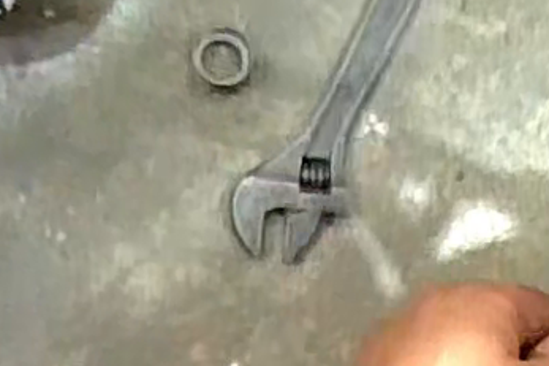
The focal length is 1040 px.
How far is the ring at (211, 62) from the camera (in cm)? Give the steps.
Edges: (223, 28), (222, 90)
Real span ≈ 3.5 cm
Span in the image = √((223 − 222)² + (90 − 28)²) = 62 px
Distance = focal length × real span ÷ span in the image = 1040 × 3.5 ÷ 62 = 58.7 cm
